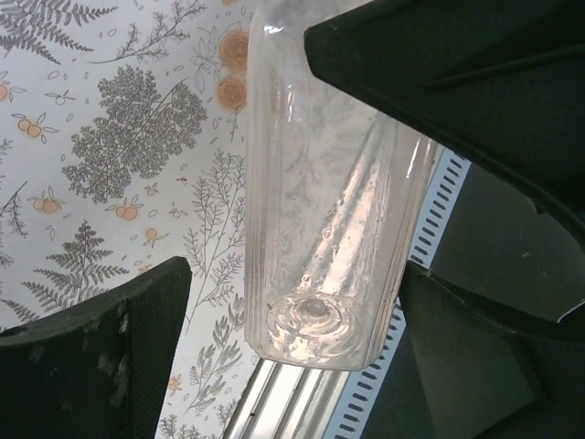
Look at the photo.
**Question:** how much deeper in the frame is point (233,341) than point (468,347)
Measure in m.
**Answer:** Something like 0.238 m.

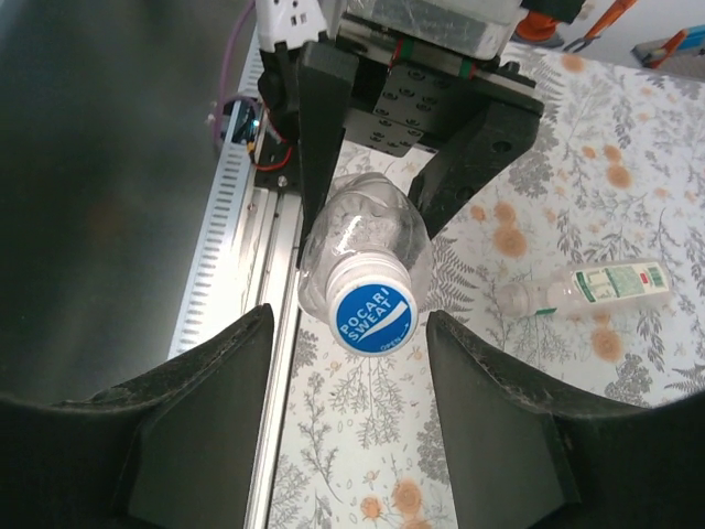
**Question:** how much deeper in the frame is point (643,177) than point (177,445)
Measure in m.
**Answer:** Something like 0.572 m.

